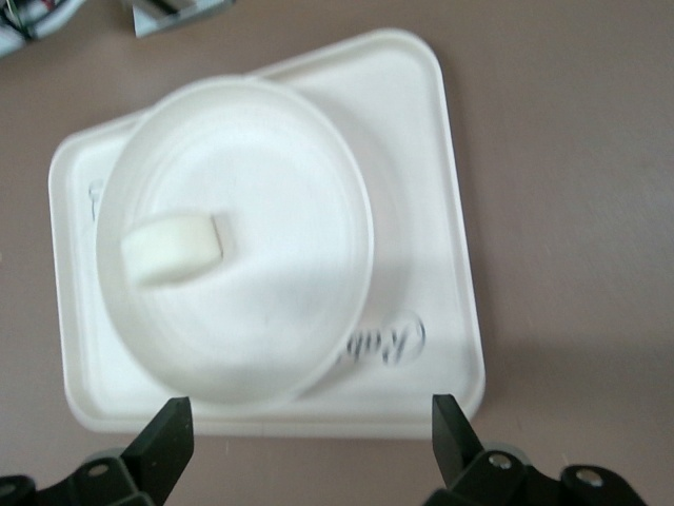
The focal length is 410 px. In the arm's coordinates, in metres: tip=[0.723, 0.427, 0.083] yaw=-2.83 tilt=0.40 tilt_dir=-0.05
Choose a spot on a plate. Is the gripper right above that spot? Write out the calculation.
Plate: pixel (237, 150)
Spot straight below the gripper: (368, 361)
Gap right in the picture: about -0.086 m
Gap up in the picture: about 0.130 m
Picture right, in the arm's axes = (cos(yaw), sin(yaw)) = (cos(-2.83), sin(-2.83)) = (-0.952, -0.307)
Picture up, in the arm's axes = (-sin(yaw), cos(yaw)) = (0.307, -0.952)
Move = gap right * picture right + gap up * picture up = -0.086 * (-0.952, -0.307) + 0.130 * (0.307, -0.952) = (0.122, -0.097) m
Goal = tip + move = (0.723, 0.427) + (0.122, -0.097) = (0.845, 0.330) m
Length of the move = sqrt(0.122^2 + (-0.097)^2) = 0.156 m
Lined up (within 0.02 m)? 0.156 >= 0.02, so no
